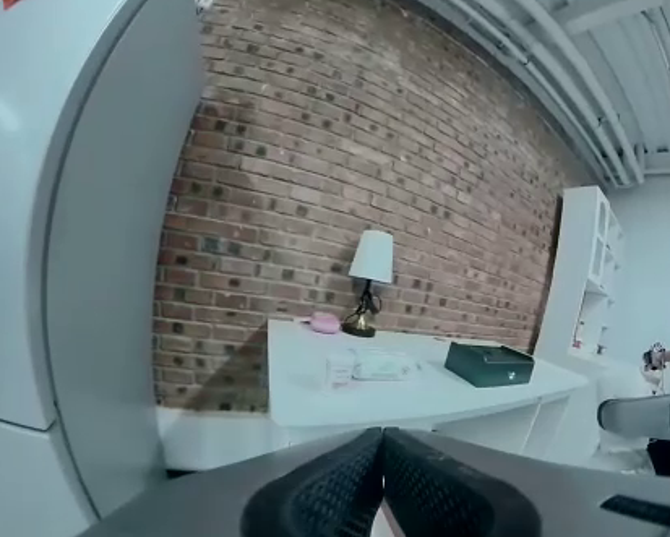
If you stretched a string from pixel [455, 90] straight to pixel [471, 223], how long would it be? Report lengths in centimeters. Roughly 76.6 cm
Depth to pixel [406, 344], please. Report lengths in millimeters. Roughly 877 mm
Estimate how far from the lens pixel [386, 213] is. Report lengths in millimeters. Roughly 1055 mm
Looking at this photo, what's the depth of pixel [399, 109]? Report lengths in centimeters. Roughly 105.4 cm
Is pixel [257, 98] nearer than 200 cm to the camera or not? Yes
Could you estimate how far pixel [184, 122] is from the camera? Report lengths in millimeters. Roughly 706 mm
